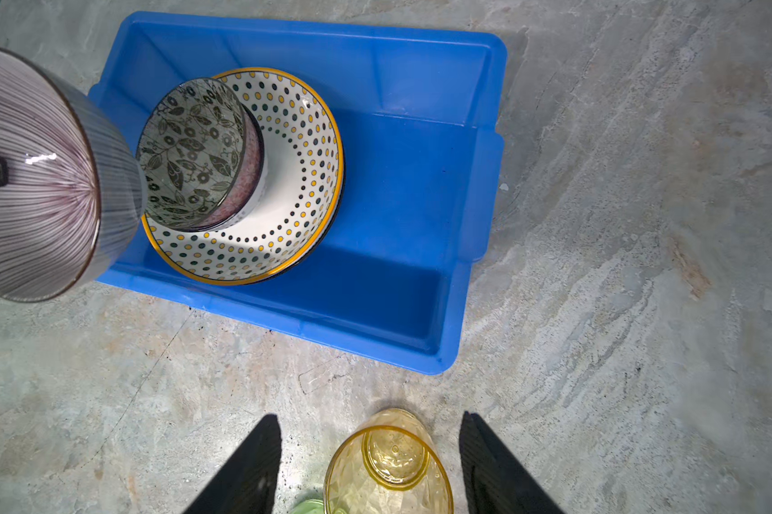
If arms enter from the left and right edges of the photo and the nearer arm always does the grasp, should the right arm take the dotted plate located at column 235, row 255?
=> No.
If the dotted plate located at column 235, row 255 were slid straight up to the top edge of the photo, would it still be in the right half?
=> No.
